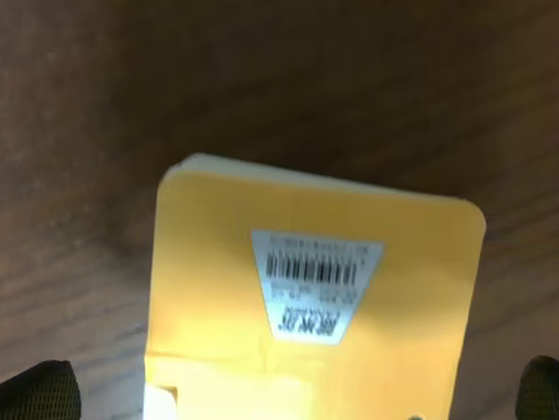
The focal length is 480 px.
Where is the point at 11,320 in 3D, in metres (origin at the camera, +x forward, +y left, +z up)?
(0.135, 0.075, -0.031)

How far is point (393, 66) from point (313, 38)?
0.073 ft

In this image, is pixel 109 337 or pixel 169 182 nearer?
pixel 169 182

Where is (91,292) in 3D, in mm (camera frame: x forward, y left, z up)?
(133, 52, -23)

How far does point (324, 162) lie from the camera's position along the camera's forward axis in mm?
128

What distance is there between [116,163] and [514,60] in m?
0.109

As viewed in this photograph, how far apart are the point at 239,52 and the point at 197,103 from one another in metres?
0.017

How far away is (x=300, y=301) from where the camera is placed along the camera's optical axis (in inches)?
4.45

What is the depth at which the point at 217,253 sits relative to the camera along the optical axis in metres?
0.113

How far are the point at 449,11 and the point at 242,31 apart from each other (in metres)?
0.054

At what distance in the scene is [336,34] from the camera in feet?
0.408

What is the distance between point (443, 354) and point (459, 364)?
0.076 feet

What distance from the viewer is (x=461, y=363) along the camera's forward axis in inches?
5.27

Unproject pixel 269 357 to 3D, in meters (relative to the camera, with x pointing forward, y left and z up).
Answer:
(0.115, 0.002, -0.036)

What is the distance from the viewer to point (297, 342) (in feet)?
0.376

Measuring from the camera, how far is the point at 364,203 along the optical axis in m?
0.111

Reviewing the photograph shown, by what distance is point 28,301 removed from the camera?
5.27 inches

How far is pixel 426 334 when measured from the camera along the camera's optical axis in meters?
0.115

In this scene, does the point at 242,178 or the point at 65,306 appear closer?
the point at 242,178
